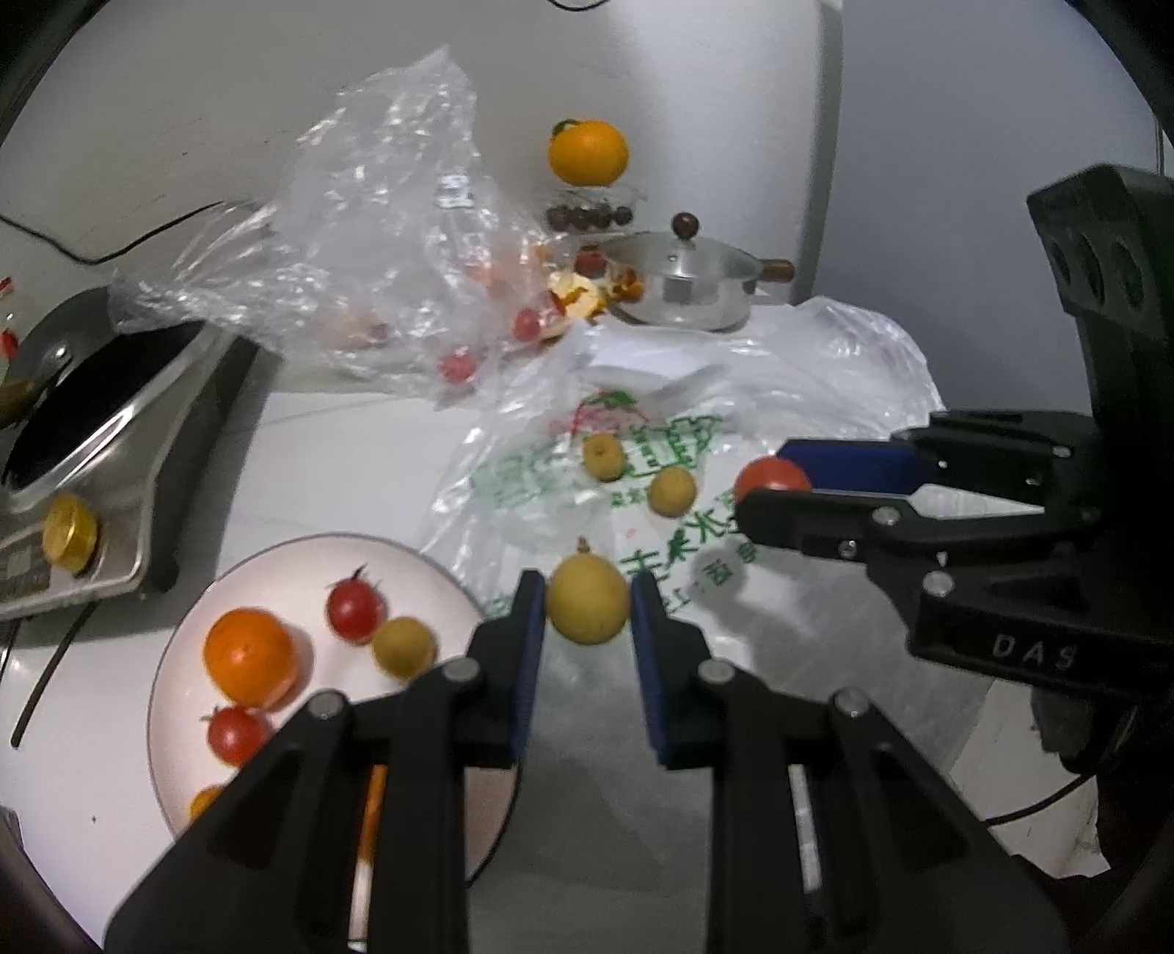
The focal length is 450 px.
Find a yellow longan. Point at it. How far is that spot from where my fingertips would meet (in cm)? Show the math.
Where the fingertips would meet: pixel (582, 590), depth ≈ 13.1 cm
Yellow longan: pixel (589, 600), depth ≈ 10.8 cm
Forward = object depth - fingertip depth = 10.8 - 13.1 = -2.3 cm
Right of the fingertips ≈ 0.2 cm
Down from the fingertips ≈ -0.3 cm
Distance = sqrt(forward^2 + right^2 + down^2) = sqrt((-2.3)^2 + 0.2^2 + (-0.3)^2) = 2.3 cm
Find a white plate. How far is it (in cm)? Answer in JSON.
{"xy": [294, 558], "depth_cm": 18.0}
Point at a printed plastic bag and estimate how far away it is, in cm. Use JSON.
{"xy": [661, 441], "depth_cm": 28.8}
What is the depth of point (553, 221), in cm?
48.9
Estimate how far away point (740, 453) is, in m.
0.281
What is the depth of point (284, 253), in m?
0.296
